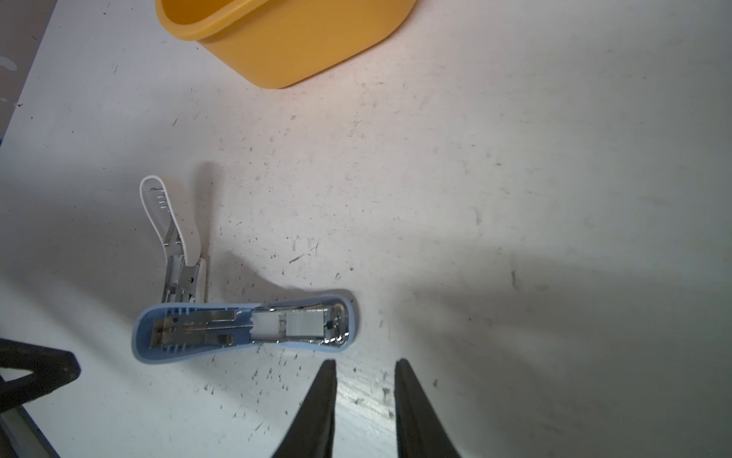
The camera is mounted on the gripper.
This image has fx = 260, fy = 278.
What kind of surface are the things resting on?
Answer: They are resting on a whitish surface with scuffs and dark marks.
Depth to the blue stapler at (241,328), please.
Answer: 0.147 meters.
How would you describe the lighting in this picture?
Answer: Dim, with soft shadows
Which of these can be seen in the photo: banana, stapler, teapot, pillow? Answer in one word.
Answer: Stapler
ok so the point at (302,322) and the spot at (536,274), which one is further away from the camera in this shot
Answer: The point at (302,322).
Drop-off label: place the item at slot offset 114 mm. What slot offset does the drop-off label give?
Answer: The label gives a slot offset of 114 mm.
